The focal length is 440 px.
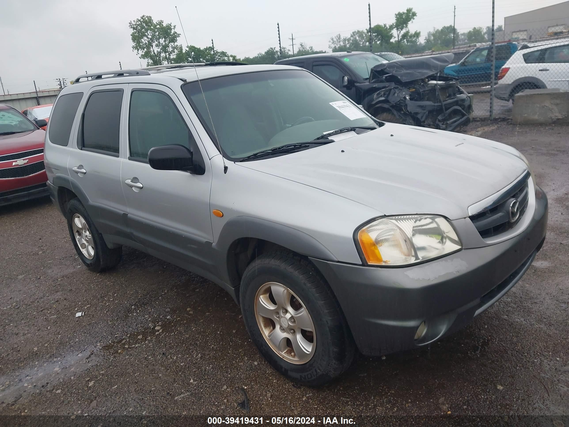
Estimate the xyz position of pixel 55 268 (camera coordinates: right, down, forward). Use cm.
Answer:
(-256, 61, 496)

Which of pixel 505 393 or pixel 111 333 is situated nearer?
pixel 505 393

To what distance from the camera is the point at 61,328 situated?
3684mm

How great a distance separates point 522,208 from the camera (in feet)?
8.55

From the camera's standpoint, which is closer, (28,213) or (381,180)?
(381,180)

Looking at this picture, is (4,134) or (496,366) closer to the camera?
(496,366)

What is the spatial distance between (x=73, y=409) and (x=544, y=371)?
9.14 ft

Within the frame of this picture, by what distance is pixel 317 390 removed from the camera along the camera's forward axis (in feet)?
8.53

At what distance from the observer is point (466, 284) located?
7.01 feet

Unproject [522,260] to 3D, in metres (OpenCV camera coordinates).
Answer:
(1.34, 0.26, 2.48)

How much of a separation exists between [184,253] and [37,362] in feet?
4.45

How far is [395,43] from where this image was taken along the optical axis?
44.9 metres

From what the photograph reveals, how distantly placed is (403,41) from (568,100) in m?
41.6

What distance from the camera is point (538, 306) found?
3137mm

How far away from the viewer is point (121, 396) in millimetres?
2760

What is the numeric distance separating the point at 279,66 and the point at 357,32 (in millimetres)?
54623

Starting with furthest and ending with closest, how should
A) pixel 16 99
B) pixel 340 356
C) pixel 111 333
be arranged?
pixel 16 99
pixel 111 333
pixel 340 356

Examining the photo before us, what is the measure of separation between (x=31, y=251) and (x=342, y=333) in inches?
188

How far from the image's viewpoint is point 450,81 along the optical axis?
29.1 ft

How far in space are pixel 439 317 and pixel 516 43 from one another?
15830mm

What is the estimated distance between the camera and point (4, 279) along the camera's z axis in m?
4.79

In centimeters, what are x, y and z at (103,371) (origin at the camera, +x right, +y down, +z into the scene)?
(-124, 108, 304)

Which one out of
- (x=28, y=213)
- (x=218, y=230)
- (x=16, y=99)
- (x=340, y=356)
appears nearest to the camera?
(x=340, y=356)
